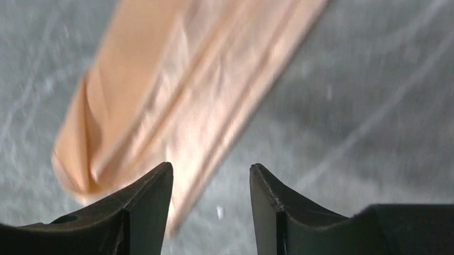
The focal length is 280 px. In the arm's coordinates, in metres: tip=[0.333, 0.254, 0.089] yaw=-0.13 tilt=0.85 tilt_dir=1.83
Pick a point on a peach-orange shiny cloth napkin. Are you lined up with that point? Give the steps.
Peach-orange shiny cloth napkin: pixel (202, 39)
Spot straight below the gripper: (255, 147)
Gap right in the picture: about -0.045 m
Gap up in the picture: about 0.088 m
Picture right, in the arm's axes = (cos(yaw), sin(yaw)) = (cos(-0.13), sin(-0.13)) = (0.992, -0.130)
Picture up, in the arm's axes = (-sin(yaw), cos(yaw)) = (0.130, 0.992)
Move = gap right * picture right + gap up * picture up = -0.045 * (0.992, -0.130) + 0.088 * (0.130, 0.992) = (-0.033, 0.093) m
New position = tip + move = (0.333, 0.254) + (-0.033, 0.093) = (0.300, 0.347) m
Distance to move = sqrt((-0.033)^2 + 0.093^2) = 0.099 m
Lined up (within 0.02 m)? 0.099 >= 0.02, so no
